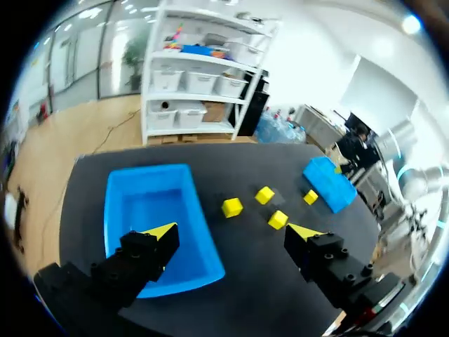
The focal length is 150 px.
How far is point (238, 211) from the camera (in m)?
0.320
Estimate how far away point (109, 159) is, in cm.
31.4
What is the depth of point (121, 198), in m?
0.256
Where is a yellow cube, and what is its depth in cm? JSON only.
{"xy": [231, 207], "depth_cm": 31.2}
